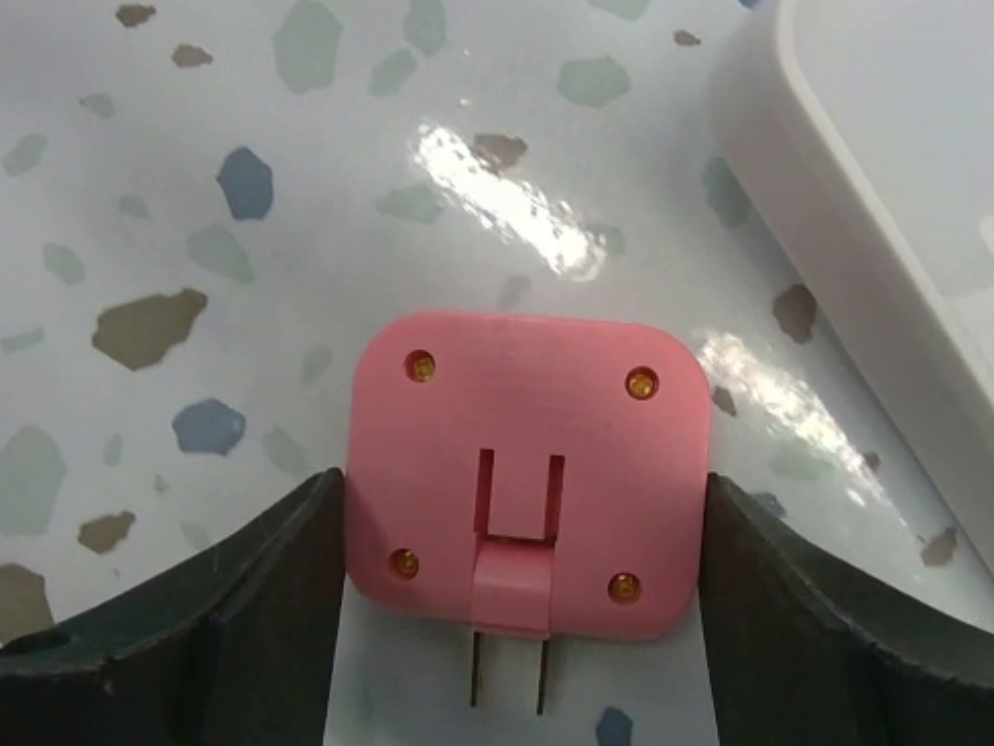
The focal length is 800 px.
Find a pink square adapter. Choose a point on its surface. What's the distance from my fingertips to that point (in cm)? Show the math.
Where the fingertips would meet: pixel (522, 497), depth ≈ 14.9 cm
Pink square adapter: pixel (529, 450), depth ≈ 14.0 cm
Ahead = object depth - fingertip depth = 14.0 - 14.9 = -0.9 cm
Right of the fingertips ≈ 0.1 cm
Down from the fingertips ≈ -0.9 cm
Total distance = √(ahead² + right² + down²) = √((-0.9)² + 0.1² + (-0.9)²) = 1.3 cm
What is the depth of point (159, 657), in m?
0.07
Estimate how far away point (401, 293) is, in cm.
16.1
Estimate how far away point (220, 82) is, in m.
0.17
